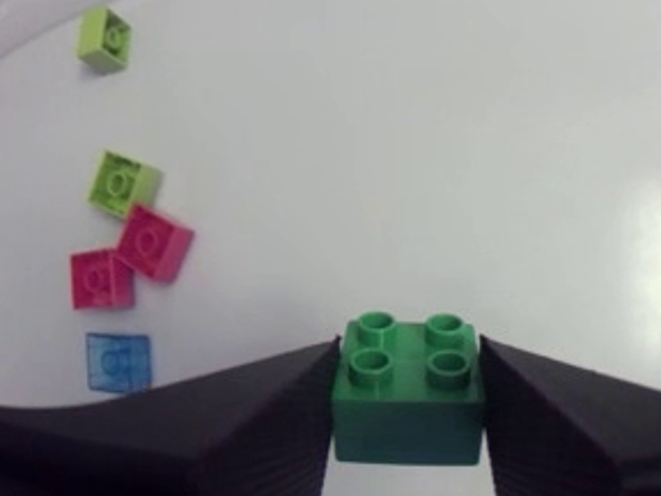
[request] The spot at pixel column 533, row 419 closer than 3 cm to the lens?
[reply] no
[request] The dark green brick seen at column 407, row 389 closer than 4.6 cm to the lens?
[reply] no
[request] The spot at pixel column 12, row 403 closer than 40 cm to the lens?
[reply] yes
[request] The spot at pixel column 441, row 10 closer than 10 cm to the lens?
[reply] no
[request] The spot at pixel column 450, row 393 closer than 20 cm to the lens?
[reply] yes
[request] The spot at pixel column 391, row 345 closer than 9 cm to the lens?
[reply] no
